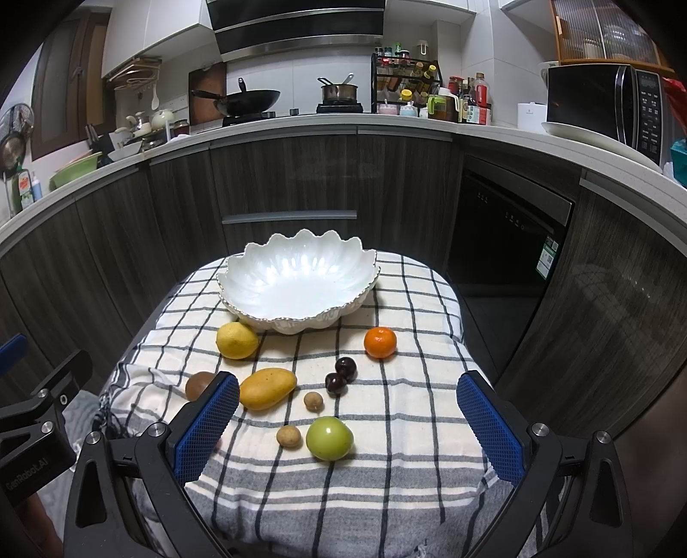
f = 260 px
the checked cloth seen at (412,301) depth	18.6in.
farther target (point (274,390), point (227,170))	Point (227,170).
the checked cloth seen at (412,301) / point (340,228) distance	26.2in.
camera-to-point (551,228) distance	16.2in.
point (166,327) z distance from camera	16.2in.
